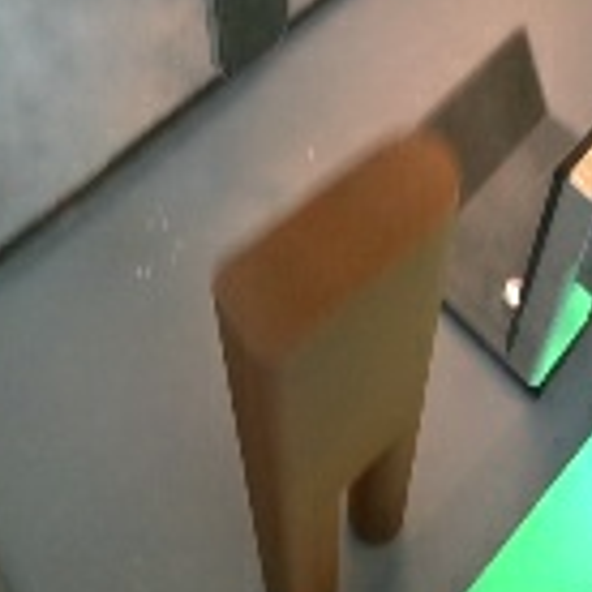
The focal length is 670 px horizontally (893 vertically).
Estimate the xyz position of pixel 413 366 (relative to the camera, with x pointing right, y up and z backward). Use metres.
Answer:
(0.034, -0.015, -0.191)

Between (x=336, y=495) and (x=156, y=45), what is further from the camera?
(x=156, y=45)

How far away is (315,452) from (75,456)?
6.39 inches

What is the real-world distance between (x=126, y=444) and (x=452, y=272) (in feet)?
0.540

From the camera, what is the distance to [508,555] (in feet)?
0.721

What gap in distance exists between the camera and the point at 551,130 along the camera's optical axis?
0.369 meters

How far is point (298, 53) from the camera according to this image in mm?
417

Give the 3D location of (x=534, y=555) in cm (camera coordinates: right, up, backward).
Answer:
(8.0, -6.5, -21.9)

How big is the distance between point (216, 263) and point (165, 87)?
89 mm

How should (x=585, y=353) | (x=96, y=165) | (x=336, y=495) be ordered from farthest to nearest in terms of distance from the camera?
(x=96, y=165)
(x=585, y=353)
(x=336, y=495)

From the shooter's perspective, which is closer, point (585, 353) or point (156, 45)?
point (585, 353)

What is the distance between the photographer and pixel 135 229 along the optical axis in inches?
14.08

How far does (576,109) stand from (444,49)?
0.278 feet

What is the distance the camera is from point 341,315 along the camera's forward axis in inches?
5.79

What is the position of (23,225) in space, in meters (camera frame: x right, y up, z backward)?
(-0.138, 0.027, -0.350)

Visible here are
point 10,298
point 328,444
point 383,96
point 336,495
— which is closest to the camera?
point 328,444

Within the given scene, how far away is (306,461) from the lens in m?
0.176

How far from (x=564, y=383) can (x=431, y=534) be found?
8.6 cm

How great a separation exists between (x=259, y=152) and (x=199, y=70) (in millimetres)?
51

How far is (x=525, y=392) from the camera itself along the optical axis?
0.997ft

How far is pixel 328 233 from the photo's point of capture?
15.3 centimetres

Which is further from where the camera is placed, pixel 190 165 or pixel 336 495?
pixel 190 165

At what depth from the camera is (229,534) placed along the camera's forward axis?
0.921ft
